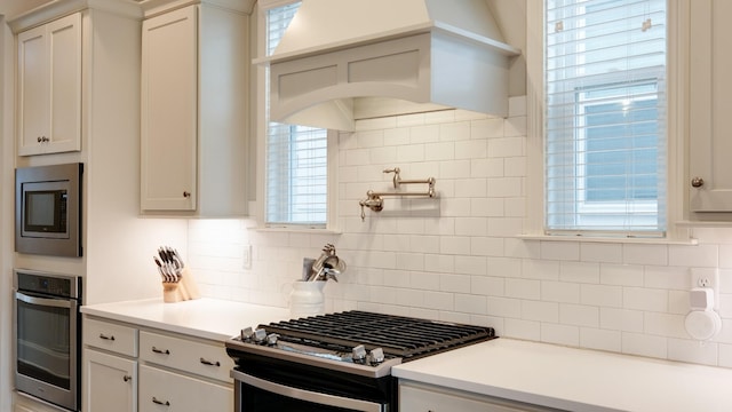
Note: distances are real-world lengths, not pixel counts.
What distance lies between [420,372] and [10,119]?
3.08 meters

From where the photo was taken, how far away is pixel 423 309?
2.95 m

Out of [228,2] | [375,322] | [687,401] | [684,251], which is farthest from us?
[228,2]

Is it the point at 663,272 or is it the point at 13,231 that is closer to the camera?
the point at 663,272

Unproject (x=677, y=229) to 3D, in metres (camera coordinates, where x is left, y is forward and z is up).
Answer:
(-1.01, 2.24, -0.08)

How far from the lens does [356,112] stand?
320cm

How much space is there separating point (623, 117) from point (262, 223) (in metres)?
1.88

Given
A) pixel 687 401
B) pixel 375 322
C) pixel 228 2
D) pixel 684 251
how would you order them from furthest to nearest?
1. pixel 228 2
2. pixel 375 322
3. pixel 684 251
4. pixel 687 401

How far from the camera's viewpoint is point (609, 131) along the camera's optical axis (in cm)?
244

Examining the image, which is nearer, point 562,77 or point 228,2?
point 562,77

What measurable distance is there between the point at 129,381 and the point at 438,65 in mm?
2083

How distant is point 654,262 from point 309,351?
1.20m

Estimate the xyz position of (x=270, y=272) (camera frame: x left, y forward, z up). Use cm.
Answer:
(49, 357, -34)

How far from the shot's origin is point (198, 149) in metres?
3.46

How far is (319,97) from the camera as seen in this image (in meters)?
2.71

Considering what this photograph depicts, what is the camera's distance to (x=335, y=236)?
3271 mm

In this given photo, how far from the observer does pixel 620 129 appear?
7.91ft

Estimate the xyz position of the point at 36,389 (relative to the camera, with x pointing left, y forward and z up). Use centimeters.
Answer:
(181, 380, -101)

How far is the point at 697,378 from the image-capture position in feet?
6.79

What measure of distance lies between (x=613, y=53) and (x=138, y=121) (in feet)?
8.15

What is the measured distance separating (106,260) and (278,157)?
3.44 feet

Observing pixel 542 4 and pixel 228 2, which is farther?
pixel 228 2

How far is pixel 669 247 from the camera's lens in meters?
2.27
